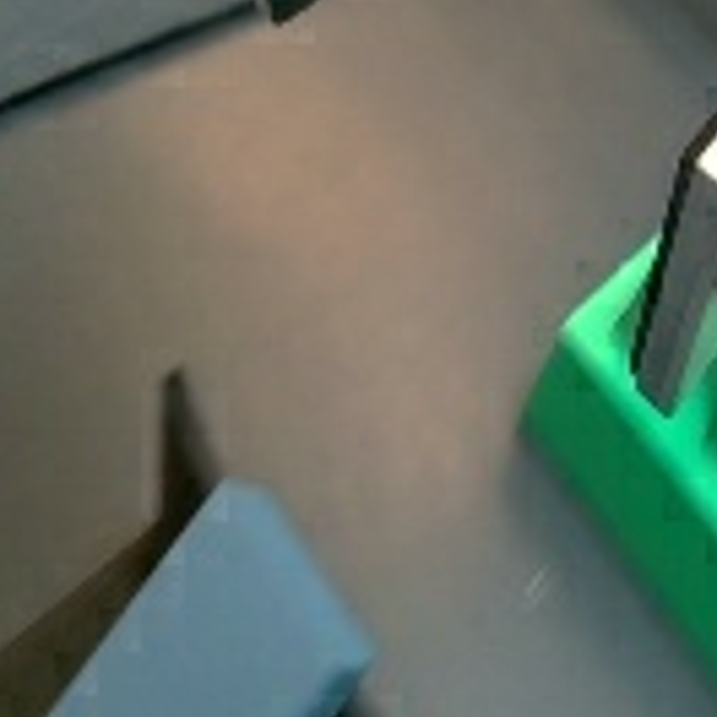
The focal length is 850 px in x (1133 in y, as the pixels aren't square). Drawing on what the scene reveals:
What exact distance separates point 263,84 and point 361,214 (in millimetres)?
75

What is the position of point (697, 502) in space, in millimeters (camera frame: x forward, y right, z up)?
(307, 126, -40)

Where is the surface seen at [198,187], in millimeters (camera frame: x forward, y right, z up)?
(388, -72, 58)

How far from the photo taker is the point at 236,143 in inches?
15.95

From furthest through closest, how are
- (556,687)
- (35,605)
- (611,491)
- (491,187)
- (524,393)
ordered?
(491,187) > (524,393) > (611,491) > (556,687) > (35,605)

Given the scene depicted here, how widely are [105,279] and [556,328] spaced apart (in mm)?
201

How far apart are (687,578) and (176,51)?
0.982 ft

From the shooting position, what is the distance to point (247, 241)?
0.380m

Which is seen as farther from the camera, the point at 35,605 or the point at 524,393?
the point at 524,393

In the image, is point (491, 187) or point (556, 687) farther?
point (491, 187)

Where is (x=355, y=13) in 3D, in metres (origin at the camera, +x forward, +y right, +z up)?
(0.467, -0.001, 0.144)

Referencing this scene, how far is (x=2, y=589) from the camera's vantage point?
29.3cm

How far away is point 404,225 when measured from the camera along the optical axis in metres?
0.404

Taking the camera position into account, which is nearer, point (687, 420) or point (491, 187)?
point (687, 420)

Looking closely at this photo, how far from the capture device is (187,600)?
221 millimetres

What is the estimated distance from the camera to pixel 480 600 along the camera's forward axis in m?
0.326

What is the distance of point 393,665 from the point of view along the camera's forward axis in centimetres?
30.8

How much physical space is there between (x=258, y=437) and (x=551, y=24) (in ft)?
0.945

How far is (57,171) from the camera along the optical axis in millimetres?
375

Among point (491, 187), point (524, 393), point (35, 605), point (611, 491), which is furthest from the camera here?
point (491, 187)

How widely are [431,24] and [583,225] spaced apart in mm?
127

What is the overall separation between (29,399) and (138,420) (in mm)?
39

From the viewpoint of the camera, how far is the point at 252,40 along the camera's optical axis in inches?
17.28
